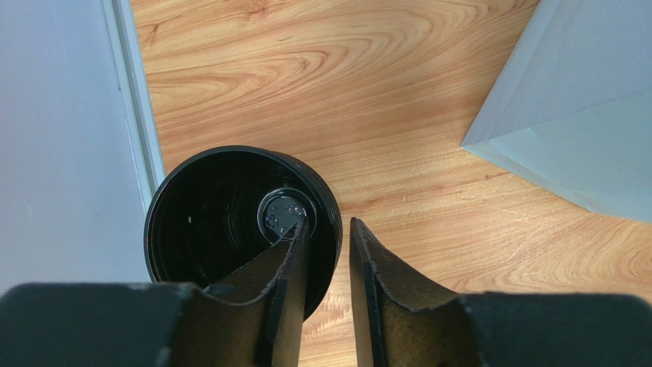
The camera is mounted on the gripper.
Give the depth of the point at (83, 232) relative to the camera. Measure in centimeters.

26.7 cm

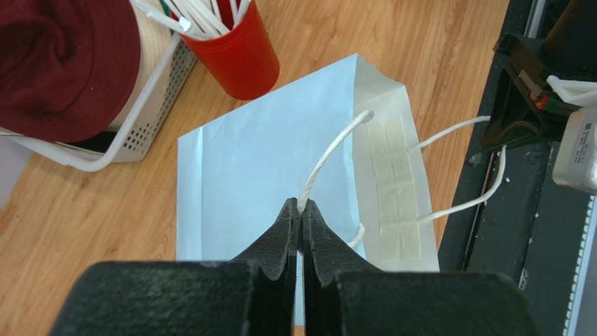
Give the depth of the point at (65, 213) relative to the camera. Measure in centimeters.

50.7 cm

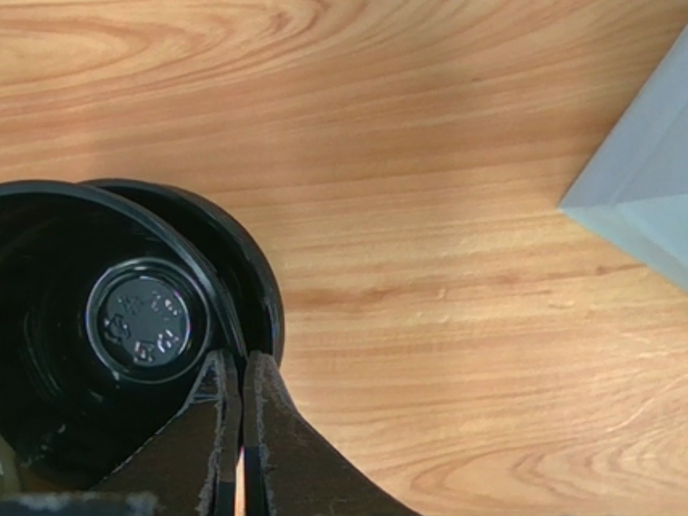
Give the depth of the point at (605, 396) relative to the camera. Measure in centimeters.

30.7 cm

